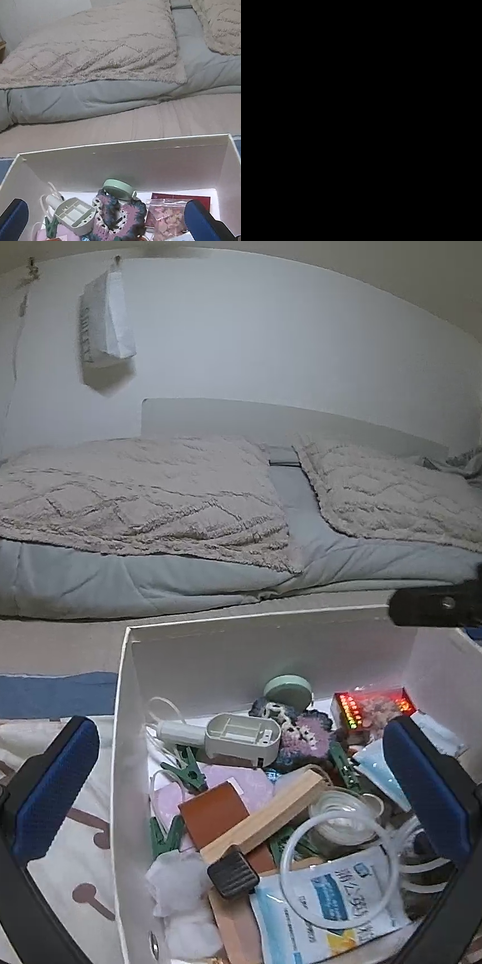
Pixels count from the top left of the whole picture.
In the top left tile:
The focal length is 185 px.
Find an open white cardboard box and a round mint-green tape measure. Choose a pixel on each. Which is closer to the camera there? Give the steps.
Open white cardboard box: pixel (129, 160), depth: about 23.7 cm
Round mint-green tape measure: pixel (117, 188), depth: about 26.2 cm
Depths: 23.7 < 26.2
Closer: open white cardboard box
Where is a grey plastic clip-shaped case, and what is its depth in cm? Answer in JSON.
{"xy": [75, 215], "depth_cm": 25.7}
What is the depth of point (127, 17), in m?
0.539
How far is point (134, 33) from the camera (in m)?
0.492
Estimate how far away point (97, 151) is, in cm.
23.7
